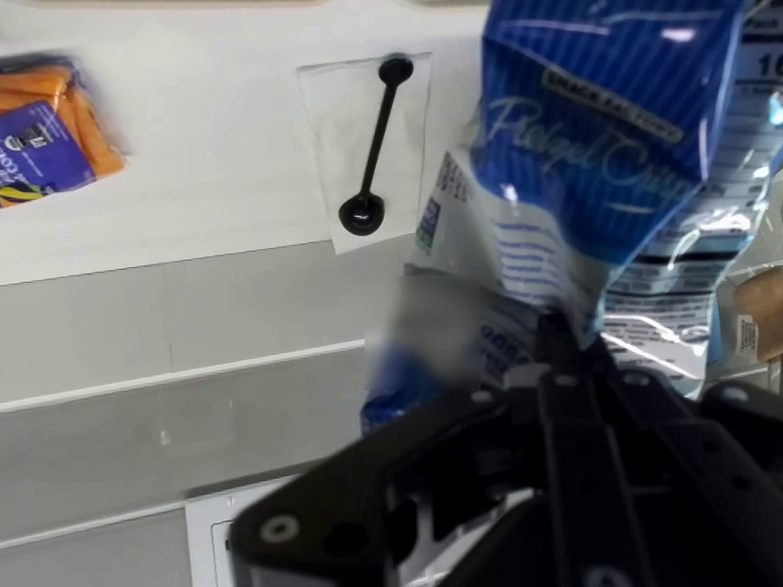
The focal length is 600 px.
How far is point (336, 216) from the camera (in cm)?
51.8
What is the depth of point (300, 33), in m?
0.330
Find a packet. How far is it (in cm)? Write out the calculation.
Location: (36, 149)
Endpoints: (13, 60), (48, 194)
Apparent size = √((48 − 13)² + (194 − 60)²) = 138 px
Real size ≈ 7.0 cm
Distance from the camera = focal length × real size ÷ apparent size = 600 × 7.0 ÷ 138 = 30.4 cm
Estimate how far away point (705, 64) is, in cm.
11.3
